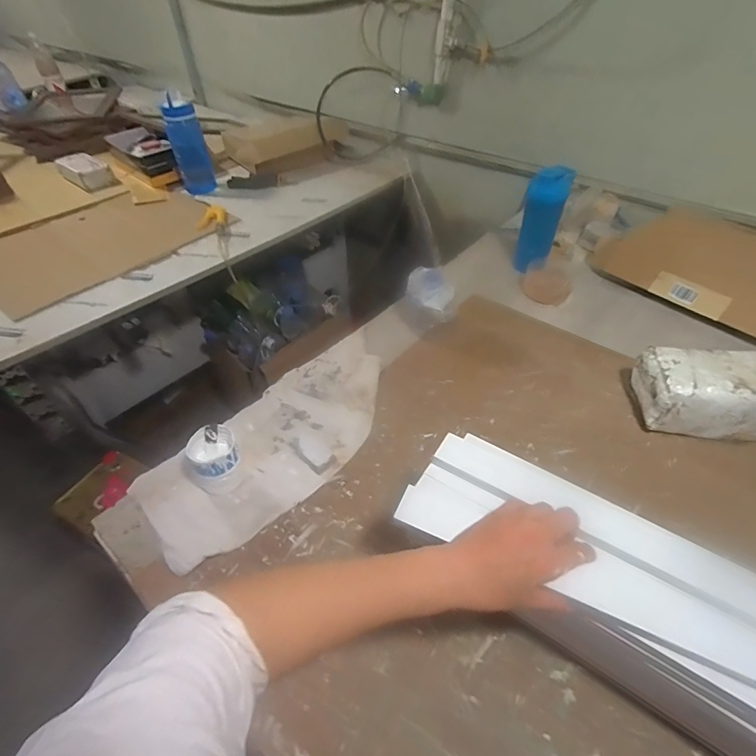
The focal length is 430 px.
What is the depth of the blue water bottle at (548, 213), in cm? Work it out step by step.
Edge pixels: (557, 165), (520, 273)
Actual size ≈ 25.1 cm
Size in pixels = √((557 - 520)² + (273 - 165)²) = 114 px
Distance from the camera = focal length × actual size / size in pixels = 430 × 25.1 / 114 = 94.7 cm
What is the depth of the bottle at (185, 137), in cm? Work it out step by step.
Edge pixels: (167, 92), (199, 195)
Actual size ≈ 33.5 cm
Size in pixels = √((199 - 167)² + (195 - 92)²) = 108 px
Distance from the camera = focal length × actual size / size in pixels = 430 × 33.5 / 108 = 133.4 cm
